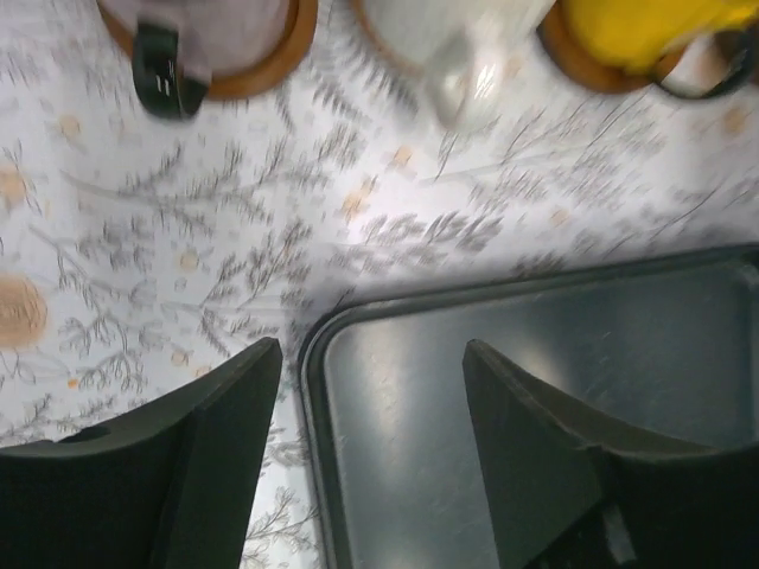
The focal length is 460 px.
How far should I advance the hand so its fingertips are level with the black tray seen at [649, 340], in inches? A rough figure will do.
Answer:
~4 in.
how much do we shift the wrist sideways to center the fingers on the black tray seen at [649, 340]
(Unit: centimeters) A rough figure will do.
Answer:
19 cm to the right.
